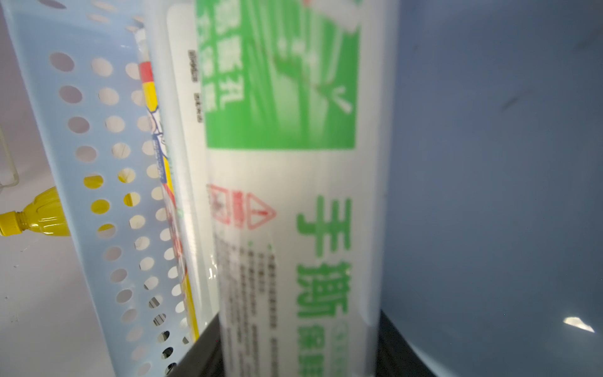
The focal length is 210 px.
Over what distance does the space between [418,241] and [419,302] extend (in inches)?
1.00

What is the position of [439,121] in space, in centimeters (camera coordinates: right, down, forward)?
(4.8, -2.0, 7.1)

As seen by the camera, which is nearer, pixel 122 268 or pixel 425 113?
pixel 425 113

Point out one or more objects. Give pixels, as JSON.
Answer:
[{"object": "whitish plastic wrap roll", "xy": [293, 196]}]

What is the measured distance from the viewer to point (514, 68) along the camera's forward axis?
2.27 inches

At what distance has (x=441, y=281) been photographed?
0.267 ft

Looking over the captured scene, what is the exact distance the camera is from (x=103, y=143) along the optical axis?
0.425 feet

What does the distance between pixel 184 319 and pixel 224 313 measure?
0.147 metres

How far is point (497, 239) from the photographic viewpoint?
6.8 centimetres

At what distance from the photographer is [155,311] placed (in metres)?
0.158

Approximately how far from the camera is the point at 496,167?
6.5 cm

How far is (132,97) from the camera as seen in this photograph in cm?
13.6

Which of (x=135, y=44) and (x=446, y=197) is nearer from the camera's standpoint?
(x=446, y=197)

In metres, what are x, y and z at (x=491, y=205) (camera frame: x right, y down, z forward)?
(0.062, 0.006, 0.067)

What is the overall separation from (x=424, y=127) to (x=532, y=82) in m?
0.026

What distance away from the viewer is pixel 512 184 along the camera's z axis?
0.207 ft

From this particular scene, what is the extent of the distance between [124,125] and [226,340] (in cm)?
13.9

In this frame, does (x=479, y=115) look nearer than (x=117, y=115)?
Yes
